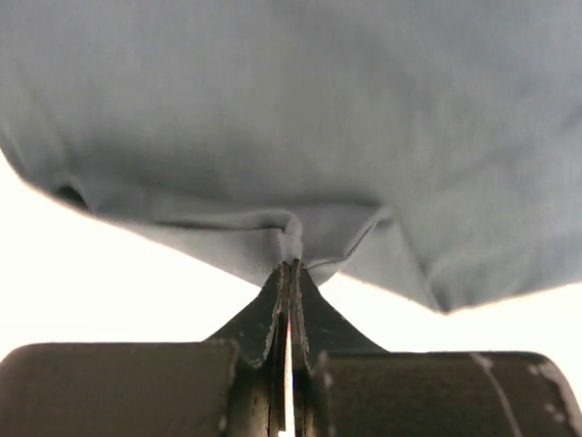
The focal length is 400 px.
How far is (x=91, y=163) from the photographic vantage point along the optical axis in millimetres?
206

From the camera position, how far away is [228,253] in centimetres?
22.8

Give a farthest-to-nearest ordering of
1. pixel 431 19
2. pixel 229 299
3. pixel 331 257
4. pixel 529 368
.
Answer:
pixel 229 299, pixel 331 257, pixel 431 19, pixel 529 368

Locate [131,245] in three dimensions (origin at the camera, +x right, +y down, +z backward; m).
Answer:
(-0.092, 0.015, -0.232)

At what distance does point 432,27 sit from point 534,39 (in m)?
0.040

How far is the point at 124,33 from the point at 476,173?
169mm

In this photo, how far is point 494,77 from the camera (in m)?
0.163

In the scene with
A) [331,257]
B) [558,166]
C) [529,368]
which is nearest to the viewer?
[529,368]

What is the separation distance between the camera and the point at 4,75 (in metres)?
0.187

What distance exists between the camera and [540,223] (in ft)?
0.635

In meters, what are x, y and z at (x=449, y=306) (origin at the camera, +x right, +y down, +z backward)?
(0.090, 0.050, -0.227)

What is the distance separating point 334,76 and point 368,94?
17 millimetres

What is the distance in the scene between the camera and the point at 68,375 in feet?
0.107

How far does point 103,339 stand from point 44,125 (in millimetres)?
154

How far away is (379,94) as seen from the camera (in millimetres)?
172

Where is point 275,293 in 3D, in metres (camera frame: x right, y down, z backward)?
(-0.004, 0.020, -0.107)

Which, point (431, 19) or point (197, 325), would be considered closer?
point (431, 19)

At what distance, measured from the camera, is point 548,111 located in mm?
166

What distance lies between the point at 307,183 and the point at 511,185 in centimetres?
9.6

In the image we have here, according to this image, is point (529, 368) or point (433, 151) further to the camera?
point (433, 151)

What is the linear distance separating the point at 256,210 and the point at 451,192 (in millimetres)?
97

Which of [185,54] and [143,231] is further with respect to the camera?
[143,231]

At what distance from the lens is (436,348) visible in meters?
0.245
